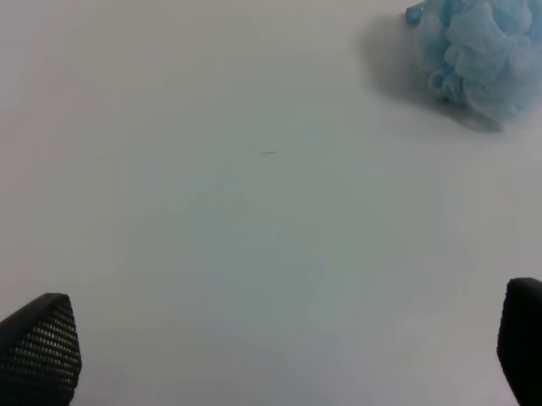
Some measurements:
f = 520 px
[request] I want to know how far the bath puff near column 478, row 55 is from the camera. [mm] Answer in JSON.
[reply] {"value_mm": 420}
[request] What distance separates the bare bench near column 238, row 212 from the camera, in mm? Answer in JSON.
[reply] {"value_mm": 423}
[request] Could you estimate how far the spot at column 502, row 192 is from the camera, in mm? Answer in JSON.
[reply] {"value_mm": 439}
